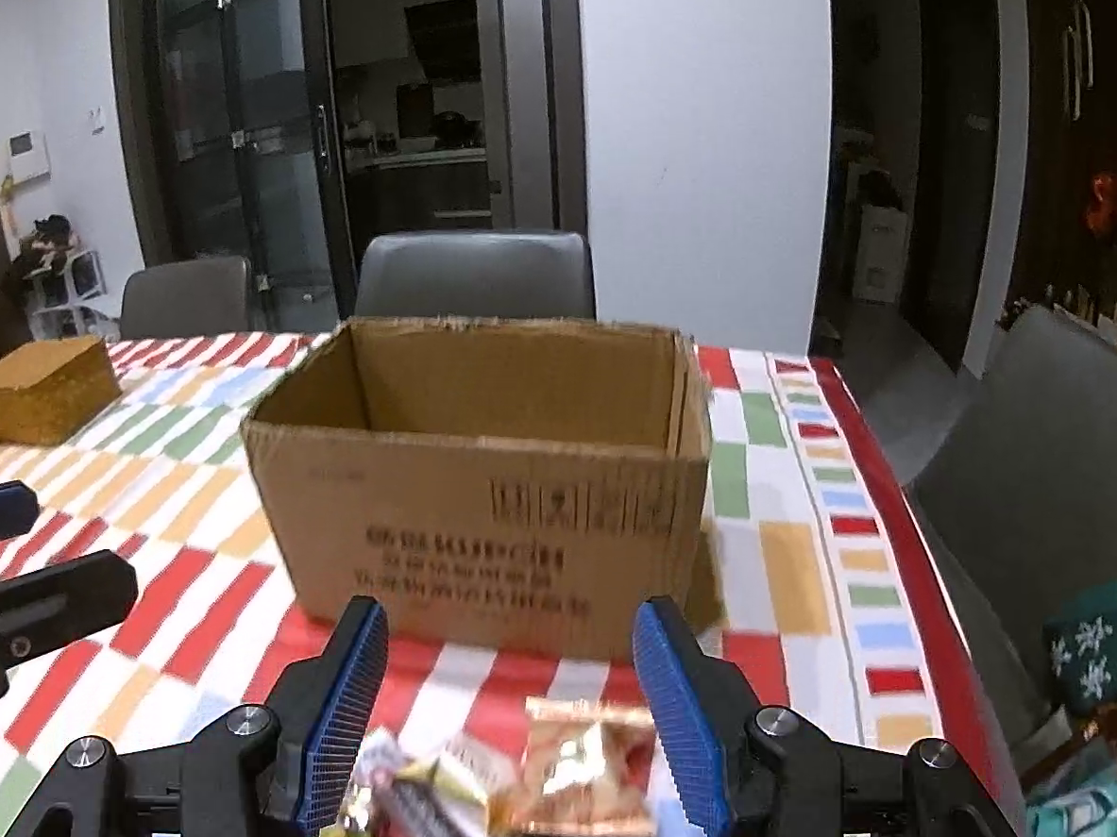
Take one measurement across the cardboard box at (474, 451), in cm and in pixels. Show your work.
True size ≈ 20.2 cm
Edges: (459, 641), (485, 322)
Size in the image = √((485 − 459)² + (641 − 322)²) = 320 px
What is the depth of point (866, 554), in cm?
37.2
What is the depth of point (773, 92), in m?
1.057
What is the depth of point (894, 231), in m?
2.688
